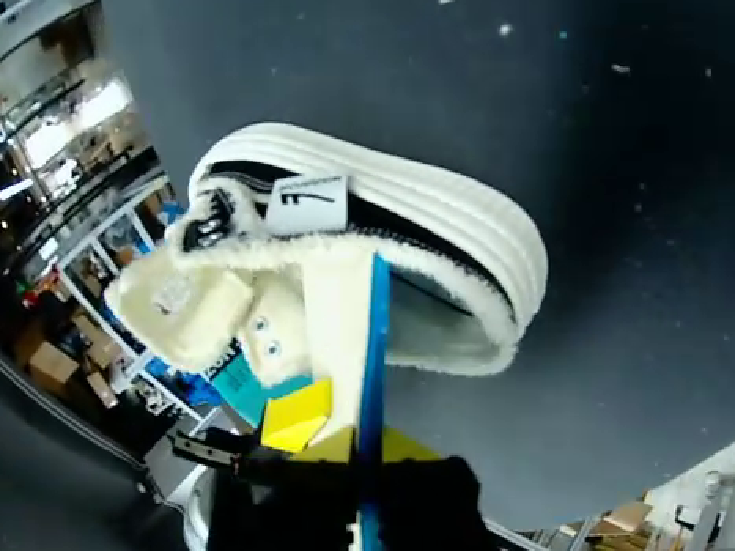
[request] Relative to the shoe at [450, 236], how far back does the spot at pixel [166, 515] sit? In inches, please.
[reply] 105.7 in
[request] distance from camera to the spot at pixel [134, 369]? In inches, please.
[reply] 102.7 in
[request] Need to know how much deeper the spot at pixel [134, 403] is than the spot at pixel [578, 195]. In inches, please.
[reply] 123.1 in
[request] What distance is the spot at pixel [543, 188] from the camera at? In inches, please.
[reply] 4.4 in
